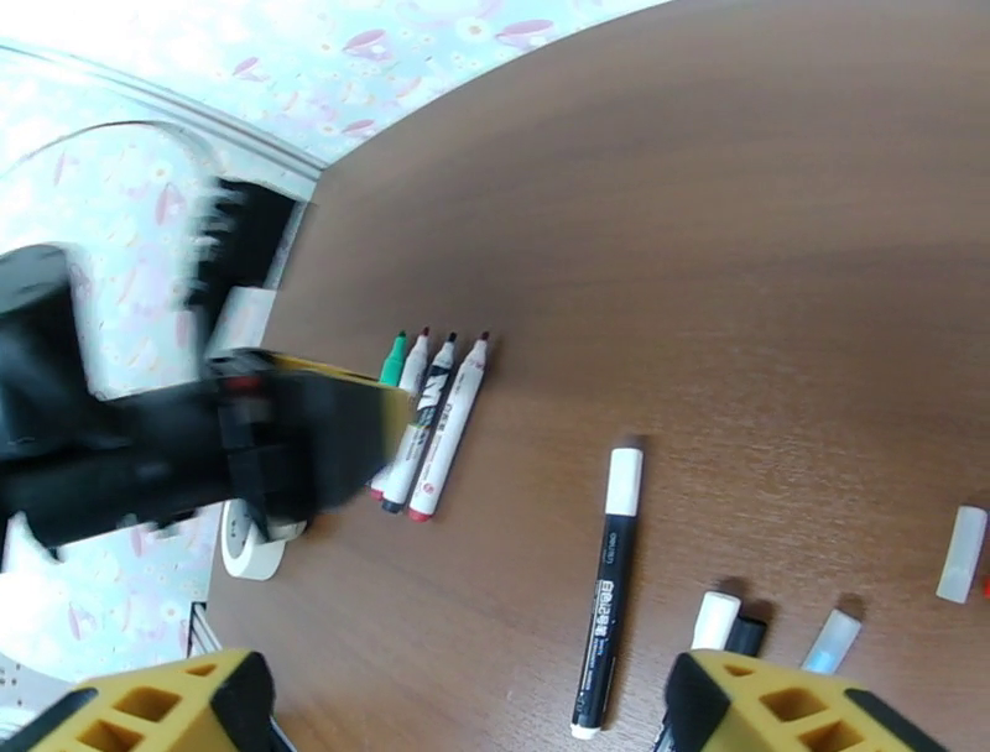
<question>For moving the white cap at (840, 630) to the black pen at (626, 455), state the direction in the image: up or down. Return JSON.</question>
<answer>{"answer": "up"}</answer>
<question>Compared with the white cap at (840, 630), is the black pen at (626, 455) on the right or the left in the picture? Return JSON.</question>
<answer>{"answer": "left"}</answer>
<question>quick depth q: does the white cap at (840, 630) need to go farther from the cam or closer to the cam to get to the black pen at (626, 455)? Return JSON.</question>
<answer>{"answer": "farther"}</answer>
